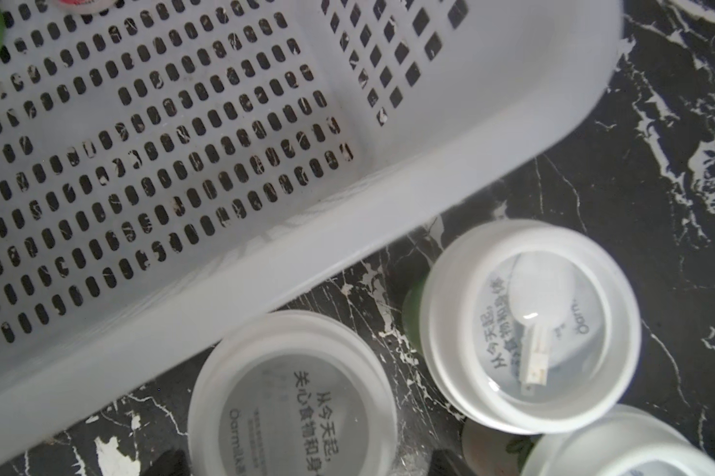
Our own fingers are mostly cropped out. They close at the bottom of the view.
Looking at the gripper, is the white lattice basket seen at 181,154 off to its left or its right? left
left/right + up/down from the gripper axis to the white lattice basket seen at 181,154 left 7.0 centimeters and up 6.7 centimeters
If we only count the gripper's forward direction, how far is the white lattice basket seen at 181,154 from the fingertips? 12.3 centimeters
